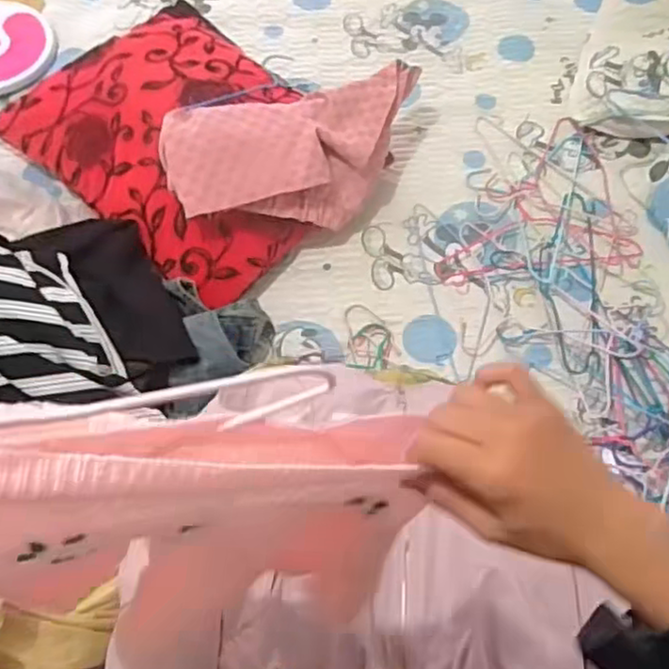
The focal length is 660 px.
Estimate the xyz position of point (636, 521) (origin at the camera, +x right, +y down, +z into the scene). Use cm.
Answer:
(16.6, 10.2, 35.5)

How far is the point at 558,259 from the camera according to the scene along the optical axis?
3.757ft

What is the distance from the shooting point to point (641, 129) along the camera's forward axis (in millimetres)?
1196

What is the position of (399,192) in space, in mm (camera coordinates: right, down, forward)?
(126, -272, 1237)

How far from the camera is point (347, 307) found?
114.3 centimetres

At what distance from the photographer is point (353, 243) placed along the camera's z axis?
1.19m

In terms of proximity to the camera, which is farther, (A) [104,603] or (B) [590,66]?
(B) [590,66]

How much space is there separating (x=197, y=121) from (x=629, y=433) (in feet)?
2.76

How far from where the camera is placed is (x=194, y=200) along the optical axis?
104.0cm

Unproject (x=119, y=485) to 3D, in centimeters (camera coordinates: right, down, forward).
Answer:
(-9.3, 6.6, 30.4)

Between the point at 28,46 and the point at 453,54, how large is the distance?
0.88 metres

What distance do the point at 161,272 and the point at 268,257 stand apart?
6.92 inches

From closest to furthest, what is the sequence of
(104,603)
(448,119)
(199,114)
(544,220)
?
(104,603)
(199,114)
(544,220)
(448,119)

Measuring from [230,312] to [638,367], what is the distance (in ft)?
2.16

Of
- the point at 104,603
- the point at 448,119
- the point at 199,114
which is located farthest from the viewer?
the point at 448,119

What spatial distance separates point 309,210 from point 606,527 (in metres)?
0.84

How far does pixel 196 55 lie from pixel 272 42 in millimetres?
274

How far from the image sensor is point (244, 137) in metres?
1.07

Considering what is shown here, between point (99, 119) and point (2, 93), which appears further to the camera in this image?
point (2, 93)

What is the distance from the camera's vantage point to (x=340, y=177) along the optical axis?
1142 mm

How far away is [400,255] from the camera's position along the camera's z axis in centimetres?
118.2

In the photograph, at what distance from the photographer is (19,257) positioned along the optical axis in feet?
3.05

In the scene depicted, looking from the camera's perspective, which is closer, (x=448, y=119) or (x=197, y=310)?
(x=197, y=310)
